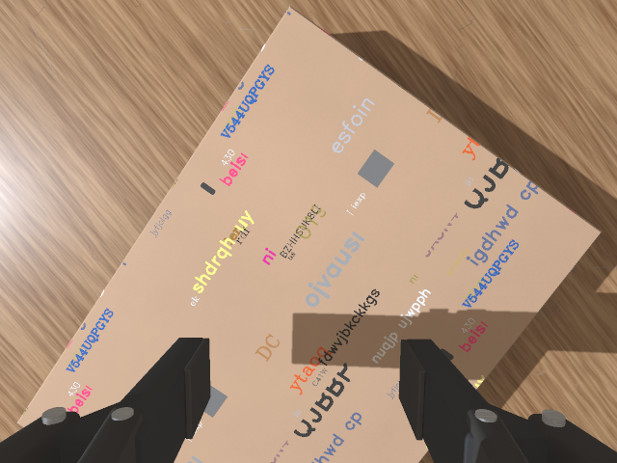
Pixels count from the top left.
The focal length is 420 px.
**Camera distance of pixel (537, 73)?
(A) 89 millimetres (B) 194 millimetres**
B

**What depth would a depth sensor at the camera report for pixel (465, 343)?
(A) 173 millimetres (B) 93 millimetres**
A

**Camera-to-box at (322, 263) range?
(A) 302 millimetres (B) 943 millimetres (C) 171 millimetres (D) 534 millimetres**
C

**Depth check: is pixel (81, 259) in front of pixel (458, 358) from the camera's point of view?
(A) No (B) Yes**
A

